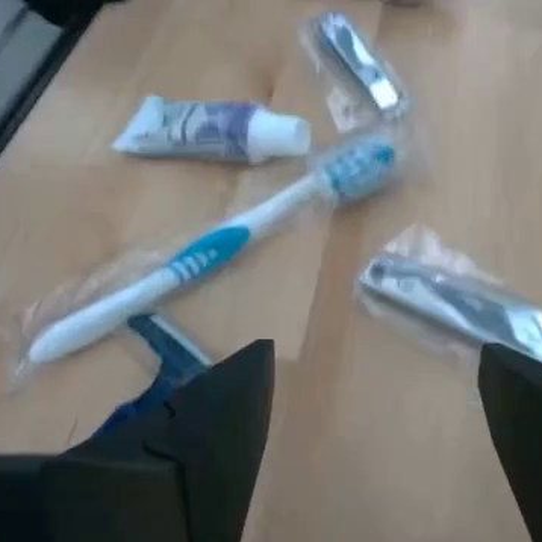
gripper to the wrapped blue-and-white toothbrush: go left or go right?
[1] right
[2] left
Answer: 2
How far must I translate sideways so my jaws align with the white tube?
[1] left by 7 cm
[2] right by 7 cm
Answer: 1
vertical offset, wrist-cam image, gripper line to the white tube
[1] up by 4 cm
[2] down by 4 cm
Answer: 1
What's the along-axis gap between the gripper tips and the wrapped blue-and-white toothbrush?
[1] 3 cm
[2] 5 cm
[3] 13 cm
[4] 8 cm
Answer: 4
In the direction the gripper is pointing, how far off is the white tube?
[1] 12 cm
[2] 6 cm
Answer: 1
